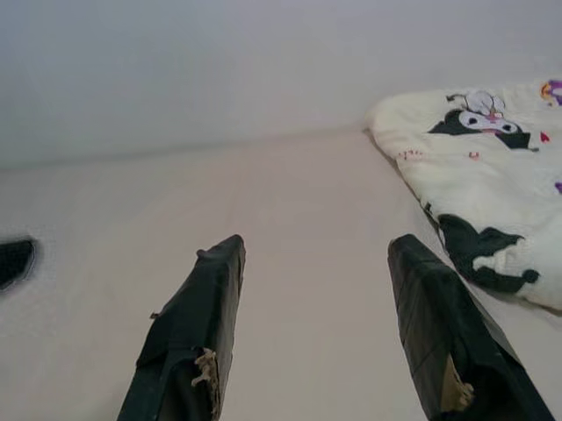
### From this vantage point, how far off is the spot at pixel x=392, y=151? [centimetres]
76.4 cm

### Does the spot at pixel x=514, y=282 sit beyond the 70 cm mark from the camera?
nope

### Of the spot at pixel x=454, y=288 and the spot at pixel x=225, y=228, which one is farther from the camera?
the spot at pixel x=225, y=228

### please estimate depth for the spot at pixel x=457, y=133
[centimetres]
74.2 cm

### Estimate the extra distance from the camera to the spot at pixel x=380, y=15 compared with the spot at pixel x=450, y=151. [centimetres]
13.0 cm

